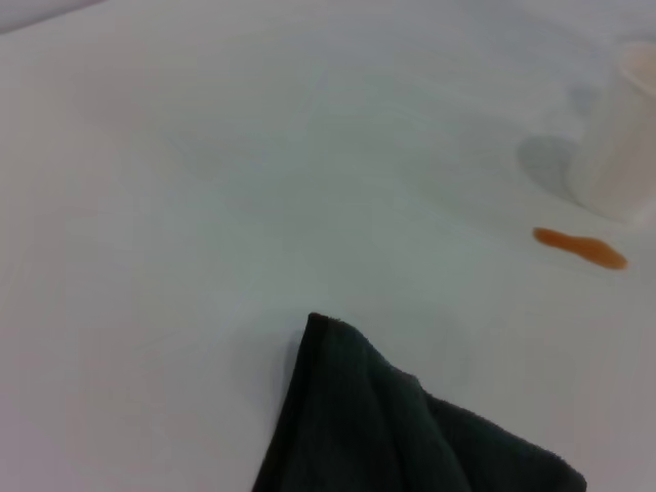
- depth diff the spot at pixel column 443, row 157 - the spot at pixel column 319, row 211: 6.0 cm
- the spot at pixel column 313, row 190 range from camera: 32.5 cm
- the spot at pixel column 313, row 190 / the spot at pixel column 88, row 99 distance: 13.1 cm
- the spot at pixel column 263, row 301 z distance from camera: 26.4 cm
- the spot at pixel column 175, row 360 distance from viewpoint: 23.5 cm
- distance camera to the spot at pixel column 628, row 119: 32.5 cm
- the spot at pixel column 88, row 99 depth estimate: 33.8 cm
